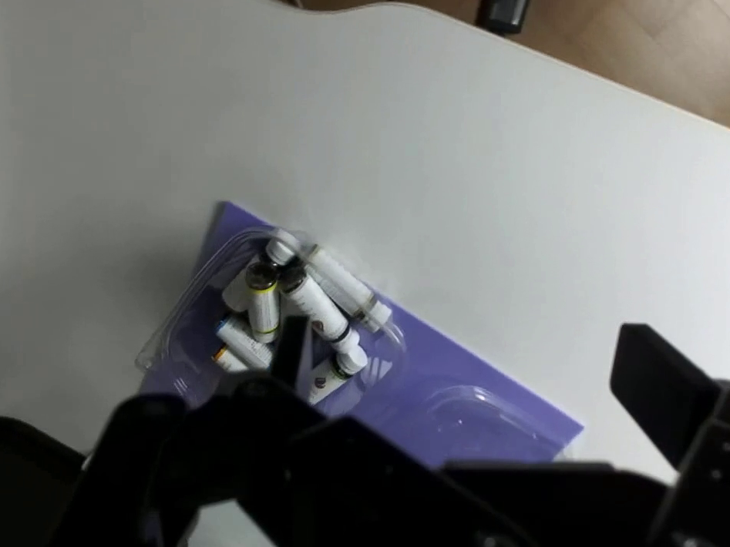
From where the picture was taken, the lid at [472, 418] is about 0.462 m away.
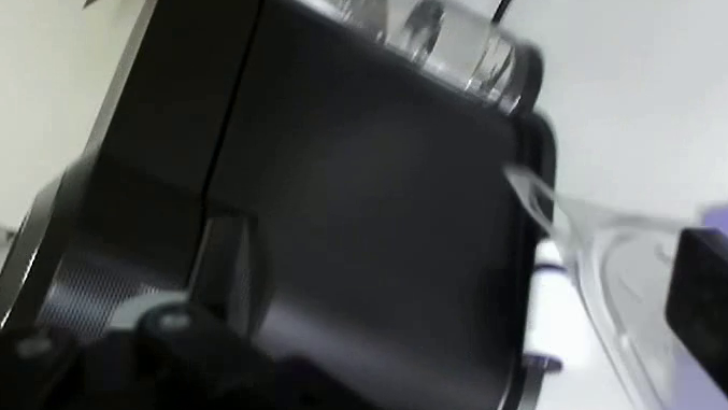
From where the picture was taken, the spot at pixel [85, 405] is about 0.110 m away.
